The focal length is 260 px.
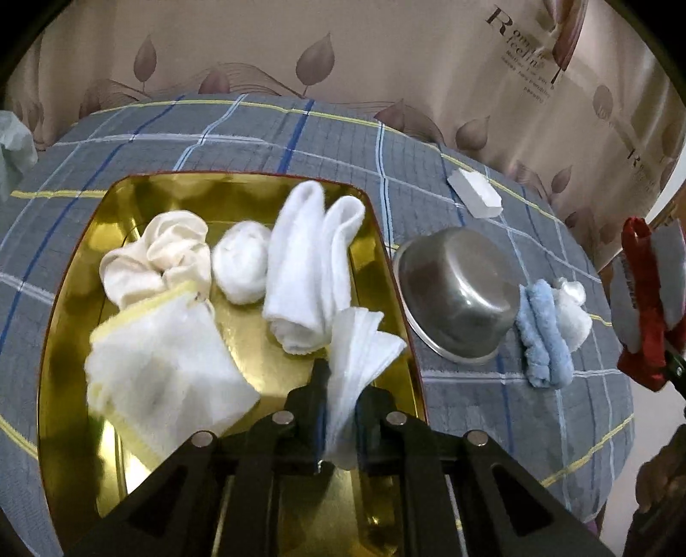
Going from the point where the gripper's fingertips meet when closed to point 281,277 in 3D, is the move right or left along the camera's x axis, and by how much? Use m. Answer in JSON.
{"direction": "left", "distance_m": 0.024}

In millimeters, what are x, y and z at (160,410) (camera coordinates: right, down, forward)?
(-71, 46, 81)

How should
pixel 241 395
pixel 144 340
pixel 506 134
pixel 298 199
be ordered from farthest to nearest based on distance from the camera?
pixel 506 134 > pixel 298 199 > pixel 241 395 > pixel 144 340

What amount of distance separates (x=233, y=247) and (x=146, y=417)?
0.096 m

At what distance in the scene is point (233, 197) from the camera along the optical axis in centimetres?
15.5

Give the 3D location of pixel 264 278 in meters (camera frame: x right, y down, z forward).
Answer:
(-0.039, -0.009, 0.137)

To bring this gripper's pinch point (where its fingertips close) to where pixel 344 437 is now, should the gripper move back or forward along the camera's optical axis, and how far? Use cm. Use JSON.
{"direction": "back", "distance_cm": 4.9}

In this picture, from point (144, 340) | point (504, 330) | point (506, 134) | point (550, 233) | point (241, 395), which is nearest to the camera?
point (144, 340)

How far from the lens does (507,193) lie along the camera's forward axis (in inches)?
14.47

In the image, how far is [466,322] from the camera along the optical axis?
0.546ft

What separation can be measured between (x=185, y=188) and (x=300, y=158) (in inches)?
5.51

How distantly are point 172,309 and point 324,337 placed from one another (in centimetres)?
6.9

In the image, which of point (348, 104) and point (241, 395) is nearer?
point (241, 395)

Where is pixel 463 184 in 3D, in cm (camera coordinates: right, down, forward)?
(16.3, -14.3, 29.2)

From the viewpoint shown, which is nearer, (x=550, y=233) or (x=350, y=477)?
(x=350, y=477)

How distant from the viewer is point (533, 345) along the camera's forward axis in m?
0.189

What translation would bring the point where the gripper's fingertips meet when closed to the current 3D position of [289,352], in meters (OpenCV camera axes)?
(-0.026, -0.004, 0.005)

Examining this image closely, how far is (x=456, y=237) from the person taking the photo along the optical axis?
185 mm

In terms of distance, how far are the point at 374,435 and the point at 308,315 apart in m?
0.057

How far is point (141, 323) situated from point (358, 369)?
91 mm

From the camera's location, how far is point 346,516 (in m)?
0.105

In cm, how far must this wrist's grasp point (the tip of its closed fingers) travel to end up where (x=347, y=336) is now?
3.2

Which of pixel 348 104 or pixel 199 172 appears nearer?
pixel 199 172

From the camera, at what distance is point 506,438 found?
0.498 feet

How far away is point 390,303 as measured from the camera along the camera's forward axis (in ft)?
0.428

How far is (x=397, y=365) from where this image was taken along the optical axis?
11.9cm

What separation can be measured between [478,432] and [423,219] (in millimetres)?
229
